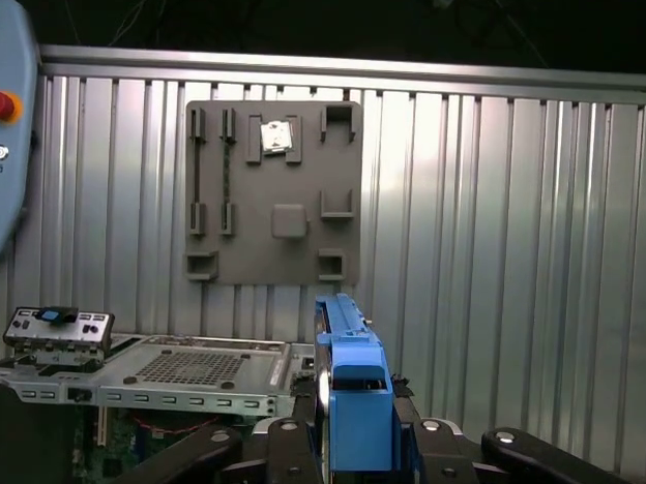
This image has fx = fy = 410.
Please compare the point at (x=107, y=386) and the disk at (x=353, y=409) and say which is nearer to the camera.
disk at (x=353, y=409)
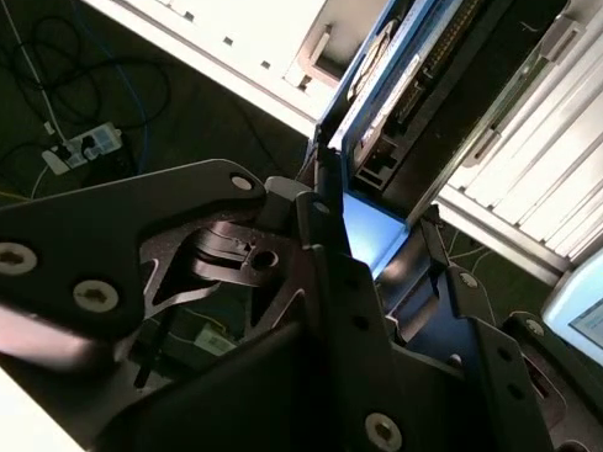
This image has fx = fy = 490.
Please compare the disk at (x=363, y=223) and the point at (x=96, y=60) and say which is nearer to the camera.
disk at (x=363, y=223)
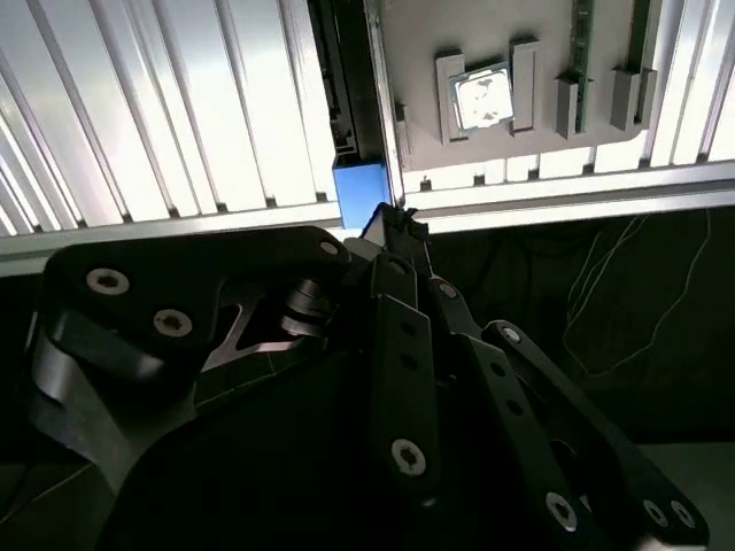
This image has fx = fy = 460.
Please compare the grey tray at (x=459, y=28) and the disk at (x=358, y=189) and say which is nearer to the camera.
disk
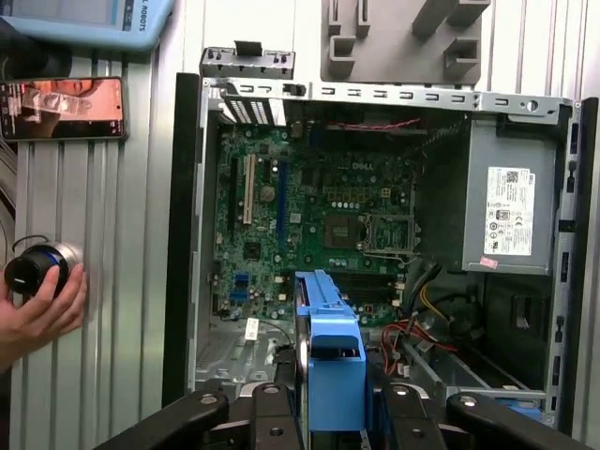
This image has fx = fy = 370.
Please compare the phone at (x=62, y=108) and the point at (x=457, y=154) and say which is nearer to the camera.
point at (x=457, y=154)
